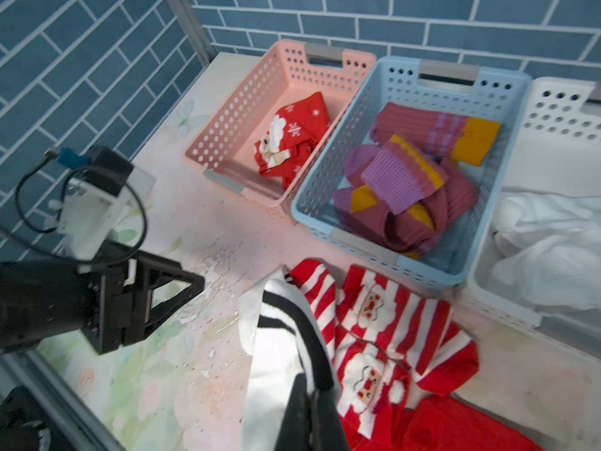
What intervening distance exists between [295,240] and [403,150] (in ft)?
0.65

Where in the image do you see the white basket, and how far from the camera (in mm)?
(575, 124), 358 mm

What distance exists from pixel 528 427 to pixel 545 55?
18.59 inches

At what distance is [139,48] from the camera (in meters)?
0.60

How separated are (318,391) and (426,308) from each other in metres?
0.27

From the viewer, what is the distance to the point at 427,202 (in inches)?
14.26

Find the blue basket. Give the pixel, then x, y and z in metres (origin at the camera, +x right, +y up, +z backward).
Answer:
(334, 143), at (0.051, 0.111, -0.388)

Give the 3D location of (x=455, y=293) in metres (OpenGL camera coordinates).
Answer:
(0.194, -0.080, -0.327)

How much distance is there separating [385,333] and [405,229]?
0.13 meters

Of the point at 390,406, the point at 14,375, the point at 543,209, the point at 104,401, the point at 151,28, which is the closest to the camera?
the point at 390,406

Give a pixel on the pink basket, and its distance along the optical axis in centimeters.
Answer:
(232, 124), 49.6 centimeters

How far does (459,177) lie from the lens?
0.36 meters

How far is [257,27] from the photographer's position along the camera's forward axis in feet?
1.98

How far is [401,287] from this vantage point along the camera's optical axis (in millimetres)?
349

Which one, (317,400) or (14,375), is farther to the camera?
(14,375)

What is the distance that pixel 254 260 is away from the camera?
0.42 metres

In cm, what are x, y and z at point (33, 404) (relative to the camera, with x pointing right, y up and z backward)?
(-39.6, -24.7, -38.8)

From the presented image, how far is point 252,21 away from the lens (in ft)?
1.96

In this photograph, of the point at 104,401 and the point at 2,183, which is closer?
the point at 104,401

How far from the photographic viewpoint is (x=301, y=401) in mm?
78
